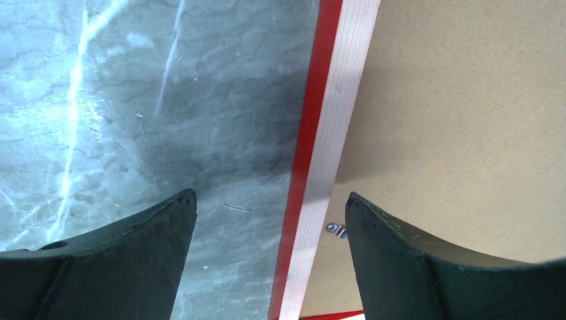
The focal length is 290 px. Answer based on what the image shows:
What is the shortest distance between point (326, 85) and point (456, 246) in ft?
0.28

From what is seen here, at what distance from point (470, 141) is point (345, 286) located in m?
0.14

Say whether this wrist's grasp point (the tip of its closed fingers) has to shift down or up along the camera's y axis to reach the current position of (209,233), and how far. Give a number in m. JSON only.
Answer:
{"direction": "down", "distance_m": 0.025}

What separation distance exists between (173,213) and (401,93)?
0.12 meters

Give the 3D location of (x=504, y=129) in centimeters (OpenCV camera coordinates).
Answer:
(13.9, -2.0, 17.7)

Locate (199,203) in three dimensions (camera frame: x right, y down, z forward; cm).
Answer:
(-4.5, 2.3, 15.6)

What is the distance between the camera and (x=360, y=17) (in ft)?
0.40

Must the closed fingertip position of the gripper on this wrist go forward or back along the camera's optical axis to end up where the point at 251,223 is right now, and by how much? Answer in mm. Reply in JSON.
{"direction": "forward", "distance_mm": 27}

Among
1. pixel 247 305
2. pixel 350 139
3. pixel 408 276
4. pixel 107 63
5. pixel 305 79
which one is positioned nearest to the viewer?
pixel 408 276

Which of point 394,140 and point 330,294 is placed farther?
point 330,294

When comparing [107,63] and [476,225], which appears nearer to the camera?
[107,63]

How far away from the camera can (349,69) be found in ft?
0.44

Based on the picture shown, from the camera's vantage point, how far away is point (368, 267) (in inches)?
4.31

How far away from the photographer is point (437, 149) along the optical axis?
0.17m

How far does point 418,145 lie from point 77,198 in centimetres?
18.2

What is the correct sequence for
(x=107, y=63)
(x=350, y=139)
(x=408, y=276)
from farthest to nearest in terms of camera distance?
(x=350, y=139) → (x=107, y=63) → (x=408, y=276)

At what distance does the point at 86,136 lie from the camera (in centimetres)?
12.1

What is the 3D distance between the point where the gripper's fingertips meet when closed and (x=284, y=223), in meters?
0.04

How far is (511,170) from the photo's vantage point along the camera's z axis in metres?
0.20

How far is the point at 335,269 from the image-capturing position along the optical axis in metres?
0.21

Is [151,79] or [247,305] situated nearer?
[151,79]

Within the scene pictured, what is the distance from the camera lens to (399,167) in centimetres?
17.5

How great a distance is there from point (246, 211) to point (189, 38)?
3.85 inches

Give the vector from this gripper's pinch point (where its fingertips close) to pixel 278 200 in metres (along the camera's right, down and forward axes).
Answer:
(0.004, 0.005, 0.023)

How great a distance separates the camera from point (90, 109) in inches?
4.56

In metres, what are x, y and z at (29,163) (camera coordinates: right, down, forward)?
(-0.106, 0.001, 0.120)

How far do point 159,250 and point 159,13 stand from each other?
0.286 ft
